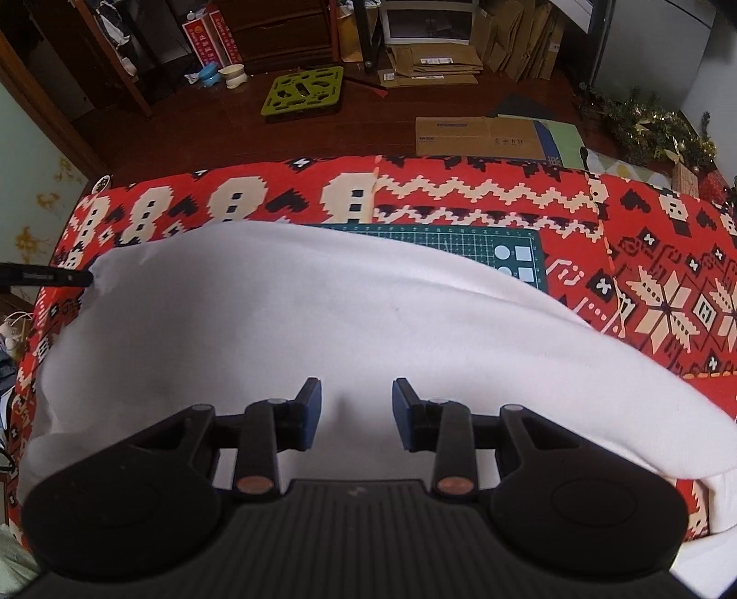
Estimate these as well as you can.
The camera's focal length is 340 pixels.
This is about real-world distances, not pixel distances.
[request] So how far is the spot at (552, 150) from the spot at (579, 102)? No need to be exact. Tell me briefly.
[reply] About 42 cm.
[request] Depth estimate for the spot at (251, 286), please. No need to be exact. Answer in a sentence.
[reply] It's roughly 26 cm from the lens.
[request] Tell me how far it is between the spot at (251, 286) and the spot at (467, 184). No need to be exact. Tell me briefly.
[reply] Roughly 21 cm in a straight line.
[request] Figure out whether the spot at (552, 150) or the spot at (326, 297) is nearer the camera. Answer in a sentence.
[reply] The spot at (326, 297) is closer to the camera.
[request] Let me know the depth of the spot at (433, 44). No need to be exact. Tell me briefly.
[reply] Somewhere near 112 cm.
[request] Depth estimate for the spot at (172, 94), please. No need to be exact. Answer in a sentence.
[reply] I'd say 142 cm.
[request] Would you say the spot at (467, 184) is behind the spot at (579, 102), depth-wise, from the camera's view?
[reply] No.
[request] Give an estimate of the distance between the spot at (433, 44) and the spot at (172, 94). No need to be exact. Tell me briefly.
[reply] approx 139 cm
